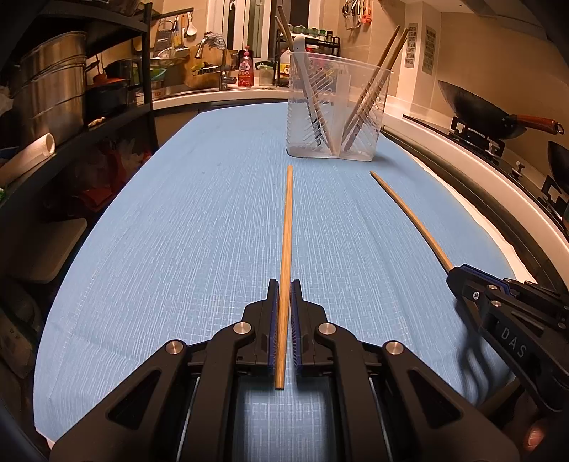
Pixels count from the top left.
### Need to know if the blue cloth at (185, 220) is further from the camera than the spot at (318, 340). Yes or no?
Yes

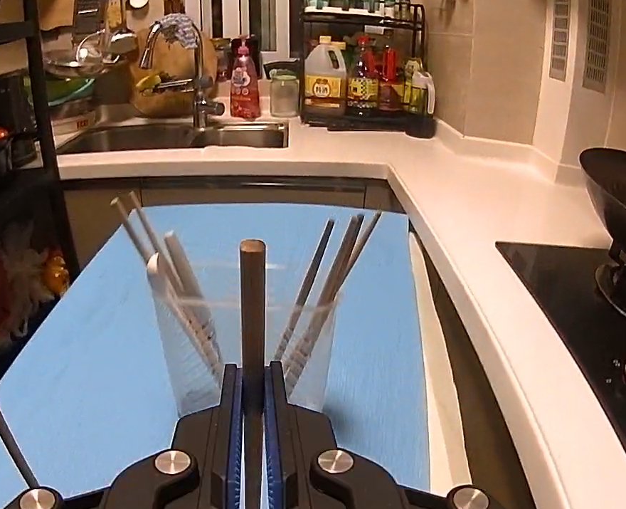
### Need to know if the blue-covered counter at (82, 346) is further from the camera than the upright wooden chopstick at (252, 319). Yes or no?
Yes

